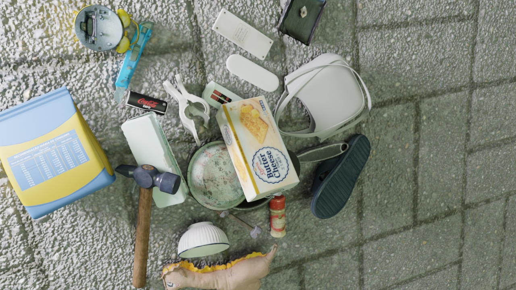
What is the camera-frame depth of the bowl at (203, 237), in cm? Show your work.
Edges: (177, 247), (228, 239)
Real size across the line of sight ≈ 11.8 cm
Apparent size = √((228 − 177)² + (247 − 239)²) = 52 px
Focal length ≈ 370 px
Depth = focal length × real size / apparent size = 370 × 11.8 / 52 = 84.0 cm
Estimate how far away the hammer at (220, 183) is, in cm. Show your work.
Edges: (197, 149), (255, 238)
Real size across the line of sight ≈ 23.9 cm
Apparent size = √((255 − 197)² + (238 − 149)²) = 106 px
Depth = focal length × real size / apparent size = 370 × 23.9 / 106 = 83.4 cm
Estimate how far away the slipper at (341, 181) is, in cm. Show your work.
Edges: (357, 134), (317, 217)
Real size across the line of sight ≈ 24.1 cm
Apparent size = √((357 − 317)² + (217 − 134)²) = 92 px
Depth = focal length × real size / apparent size = 370 × 24.1 / 92 = 96.9 cm
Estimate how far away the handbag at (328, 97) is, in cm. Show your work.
Edges: (276, 124), (359, 75)
Real size across the line of sight ≈ 23.1 cm
Apparent size = √((359 − 276)² + (124 − 75)²) = 96 px
Depth = focal length × real size / apparent size = 370 × 23.1 / 96 = 89.0 cm
